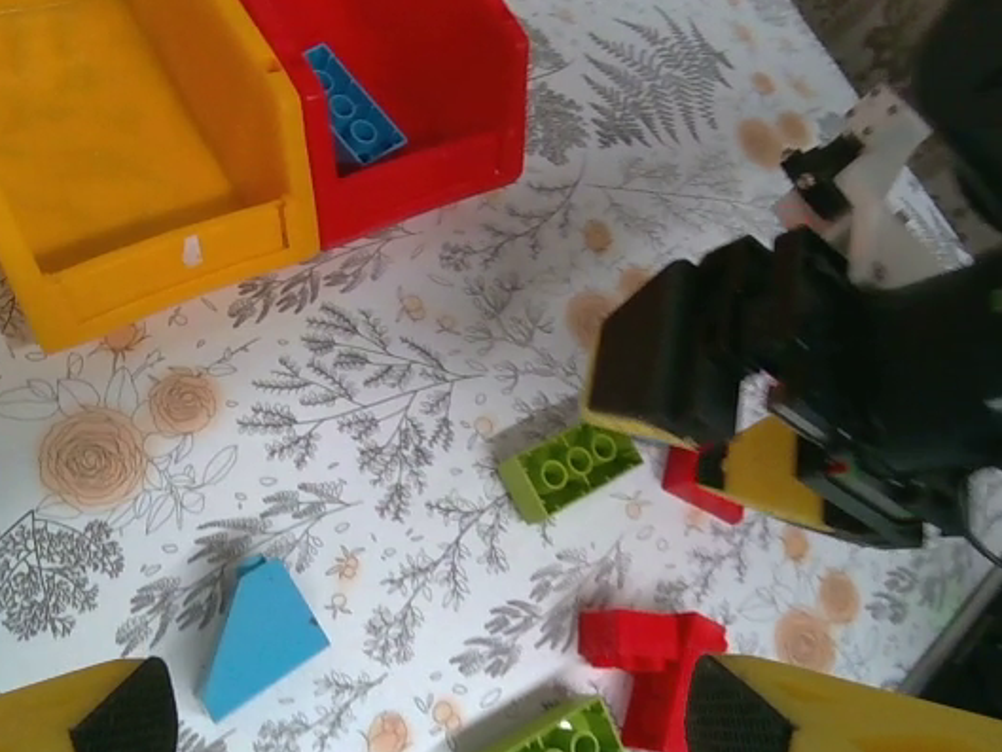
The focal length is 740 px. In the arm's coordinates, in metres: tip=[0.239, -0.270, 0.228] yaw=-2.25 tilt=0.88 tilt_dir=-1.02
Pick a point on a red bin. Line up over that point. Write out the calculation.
Red bin: at (449, 52)
Spot straight below the gripper: (237, 698)
Gap right in the image ≈ 0.081 m
Gap up in the image ≈ 0.301 m
Image right, in the arm's axes = (cos(yaw), sin(yaw)) = (cos(-2.25), sin(-2.25)) = (-0.628, -0.778)
Image up, in the arm's axes = (-sin(yaw), cos(yaw)) = (0.778, -0.628)
Move = gap right * image right + gap up * image up = 0.081 * (-0.628, -0.778) + 0.301 * (0.778, -0.628) = (0.183, -0.252) m
New position = tip + move = (0.239, -0.270) + (0.183, -0.252) = (0.422, -0.522) m
Distance to move = sqrt(0.183^2 + (-0.252)^2) = 0.311 m
Lined up to begin with (within 0.02 m)? 0.311 >= 0.02, so no
